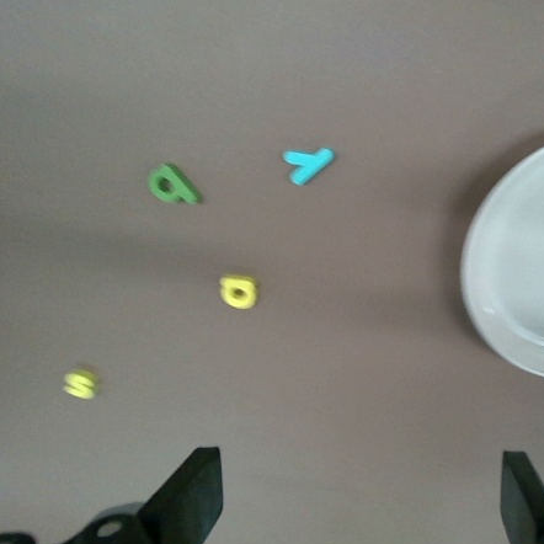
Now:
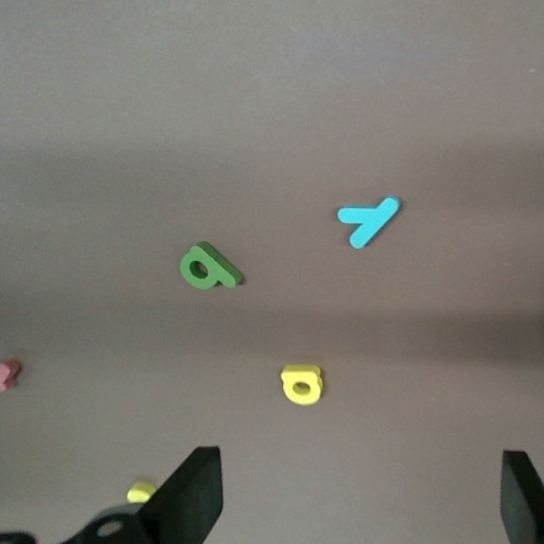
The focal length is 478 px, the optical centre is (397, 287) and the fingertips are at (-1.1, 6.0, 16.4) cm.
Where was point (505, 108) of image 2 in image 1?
[417, 96]
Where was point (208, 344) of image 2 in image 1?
[164, 249]
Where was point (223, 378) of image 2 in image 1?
[172, 280]
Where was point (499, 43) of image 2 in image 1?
[417, 47]
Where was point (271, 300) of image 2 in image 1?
[222, 219]
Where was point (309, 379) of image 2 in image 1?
[245, 287]
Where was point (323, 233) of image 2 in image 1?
[270, 169]
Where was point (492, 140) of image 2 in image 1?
[405, 118]
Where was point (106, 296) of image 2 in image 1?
[79, 199]
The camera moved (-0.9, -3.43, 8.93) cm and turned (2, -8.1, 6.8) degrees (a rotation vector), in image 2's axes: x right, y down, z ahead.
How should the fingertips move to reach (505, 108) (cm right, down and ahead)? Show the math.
Same point in image 1: (417, 96)
Lens distortion: small
Without the rotation = (417, 96) rotated by (-2, 8.1, -6.8) degrees = (463, 108)
Shift in x = 463 - 505 = -42 px
Pixels from centre = 463 - 397 = 66 px
Depth = (focal length · move right - pixels from centre · move ahead) / shift = (478 · (-0.9) - 66 · 8.93) / (-42) = (-430.2 - 589.38) / (-42) = -1019.58 / (-42) = 24.3 cm
Right of the camera = (x - centre x) · depth / focal length = (505 - 397) · 24.3 / 478 = 5.5 cm
Down from the camera = (y - centre y) · depth / focal length = (108 - 287) · 24.3 / 478 = -9.1 cm
From the fingertips = (right, down, depth) - fingertips = (5.5, -9.1, 24.3) - (-1.1, 6.0, 16.4) = (6.6, -15.1, 7.9) cm
Would closing now pinch that exact spot? no
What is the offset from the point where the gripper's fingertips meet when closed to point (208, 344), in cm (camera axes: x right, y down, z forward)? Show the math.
Same point in image 1: (164, 249)
Lens distortion: small
Without the rotation = (164, 249) rotated by (-2, 8.1, -6.8) degrees = (241, 290)
Shift in y = 290 - 344 = -54 px
Pixels from centre = 290 - 287 = 3 px
Depth = (focal length · move down - pixels from centre · move ahead) / shift = (478 · (-3.43) - 3 · 8.93) / (-54) = (-1639.54 - 26.79) / (-54) = -1666.33 / (-54) = 30.9 cm
Right of the camera = (x - centre x) · depth / focal length = (208 - 397) · 30.9 / 478 = -12.2 cm
Down from the camera = (y - centre y) · depth / focal length = (344 - 287) · 30.9 / 478 = 3.7 cm
From the fingertips = (right, down, depth) - fingertips = (-12.2, 3.7, 30.9) - (-1.1, 6.0, 16.4) = (-11.1, -2.3, 14.5) cm
Would closing now pinch that exact spot? no
